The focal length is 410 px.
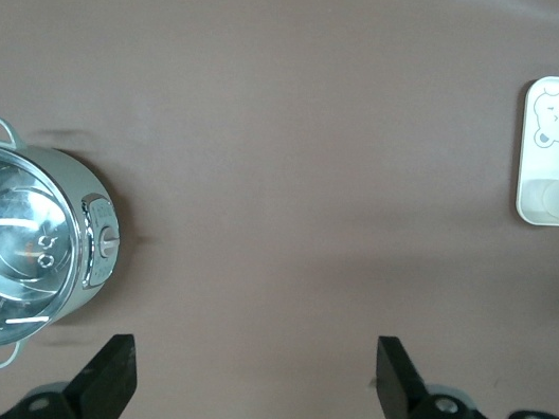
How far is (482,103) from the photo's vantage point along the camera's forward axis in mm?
612

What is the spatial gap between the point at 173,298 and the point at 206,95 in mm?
310

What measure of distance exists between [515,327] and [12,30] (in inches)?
34.76

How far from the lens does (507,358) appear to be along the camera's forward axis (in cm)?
64.3

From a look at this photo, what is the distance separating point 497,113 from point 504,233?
183 mm

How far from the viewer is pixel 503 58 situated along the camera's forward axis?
607 millimetres

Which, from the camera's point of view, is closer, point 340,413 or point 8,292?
point 8,292

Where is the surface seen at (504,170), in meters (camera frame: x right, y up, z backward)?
(0.343, 0.059, -0.620)

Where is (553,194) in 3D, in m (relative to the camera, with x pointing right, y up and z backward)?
(0.406, 0.023, -0.601)

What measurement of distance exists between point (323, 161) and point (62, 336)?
48.0 centimetres

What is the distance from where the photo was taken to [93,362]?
130 mm

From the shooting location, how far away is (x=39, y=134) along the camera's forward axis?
605 mm

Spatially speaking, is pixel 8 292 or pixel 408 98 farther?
pixel 408 98

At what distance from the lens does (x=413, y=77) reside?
60.7 centimetres

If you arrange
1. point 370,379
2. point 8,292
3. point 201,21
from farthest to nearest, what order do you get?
1. point 370,379
2. point 201,21
3. point 8,292

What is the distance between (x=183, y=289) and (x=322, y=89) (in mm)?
366

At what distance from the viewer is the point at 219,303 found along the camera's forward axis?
2.062 feet

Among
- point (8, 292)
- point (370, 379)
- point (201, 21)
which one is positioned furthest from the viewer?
point (370, 379)

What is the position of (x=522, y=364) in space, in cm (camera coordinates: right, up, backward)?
(38.4, -24.5, -64.4)

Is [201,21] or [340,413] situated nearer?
[201,21]

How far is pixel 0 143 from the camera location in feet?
1.589

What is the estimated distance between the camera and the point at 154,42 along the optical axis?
597 millimetres

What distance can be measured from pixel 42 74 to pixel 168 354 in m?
0.460
